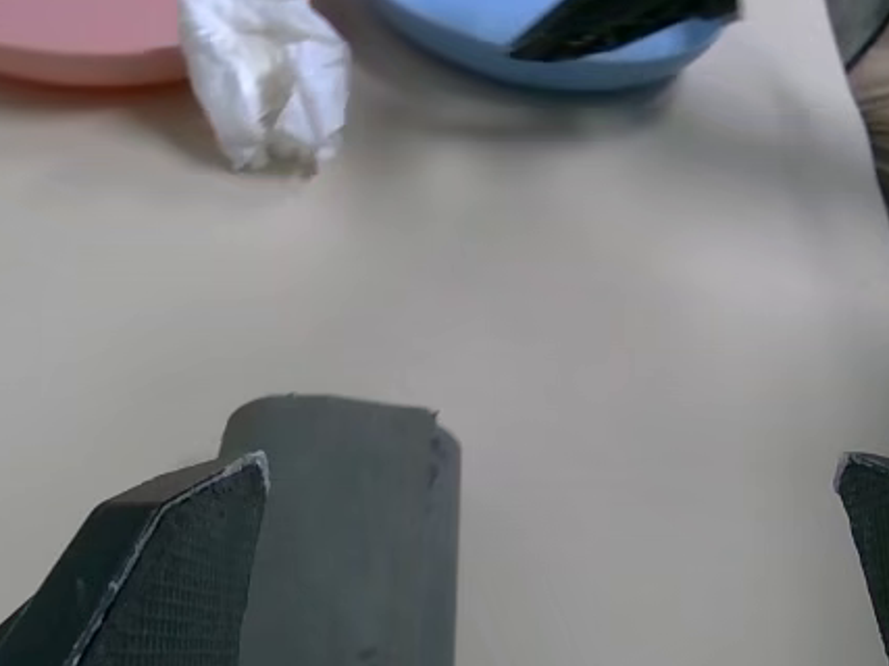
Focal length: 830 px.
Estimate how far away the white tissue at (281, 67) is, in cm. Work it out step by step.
Actual size ≈ 5.8 cm
Edge pixels: (198, 97), (343, 46)
Size in the image = √((343 - 198)² + (97 - 46)²) = 154 px
Depth = focal length · actual size / size in the image = 830 · 5.8 / 154 = 31.3 cm
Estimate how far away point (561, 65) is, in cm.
34.8
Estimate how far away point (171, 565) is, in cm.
7.4
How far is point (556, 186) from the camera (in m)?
0.328
